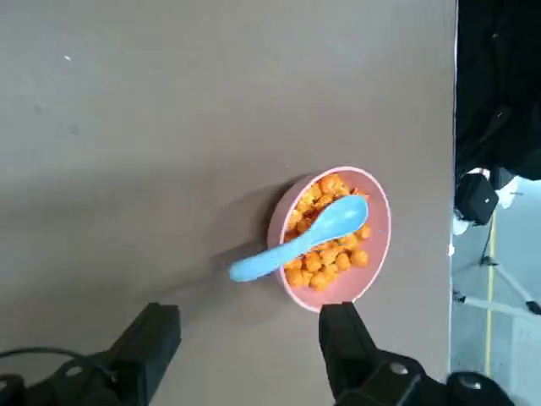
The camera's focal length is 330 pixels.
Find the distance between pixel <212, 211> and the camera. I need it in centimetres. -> roughly 28.3 centimetres
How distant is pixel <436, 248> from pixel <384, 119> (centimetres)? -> roughly 23.9 centimetres
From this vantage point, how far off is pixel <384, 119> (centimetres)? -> roughly 38.8 centimetres
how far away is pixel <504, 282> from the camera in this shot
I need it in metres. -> roughly 2.480 metres
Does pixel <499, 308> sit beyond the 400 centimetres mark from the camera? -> nope
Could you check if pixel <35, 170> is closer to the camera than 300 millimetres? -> yep
